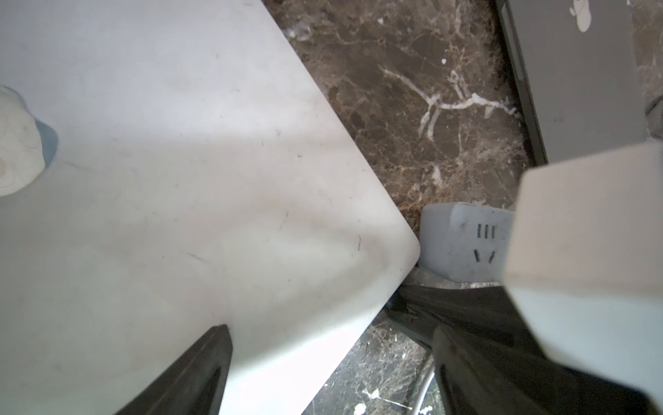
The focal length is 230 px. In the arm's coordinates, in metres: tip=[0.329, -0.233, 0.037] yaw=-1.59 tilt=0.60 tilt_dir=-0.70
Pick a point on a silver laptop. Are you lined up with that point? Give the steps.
Silver laptop: at (569, 44)
Going straight down, the gripper lands at: (312, 317)
Offset right in the image ≈ 0.240 m
Offset up in the image ≈ 0.184 m
Image right, in the arm's axes = (cos(yaw), sin(yaw)) = (cos(-1.59), sin(-1.59)) = (-0.019, -1.000)
Image up, in the arm's axes = (-sin(yaw), cos(yaw)) = (1.000, -0.019)
Move = offset right * image right + offset up * image up = 0.240 * (-0.019, -1.000) + 0.184 * (1.000, -0.019) = (0.179, -0.243) m
Target = tip + move = (0.329, -0.233) + (0.179, -0.243) = (0.508, -0.476) m
Length of the move = sqrt(0.179^2 + (-0.243)^2) = 0.302 m
Lined up (within 0.02 m)? 0.302 >= 0.02, so no
